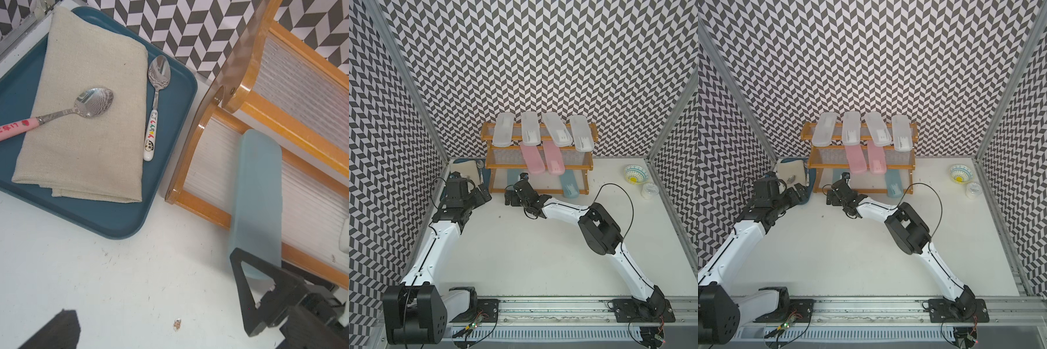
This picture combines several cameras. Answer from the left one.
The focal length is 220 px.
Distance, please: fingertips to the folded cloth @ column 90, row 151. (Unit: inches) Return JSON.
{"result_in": 9.8}
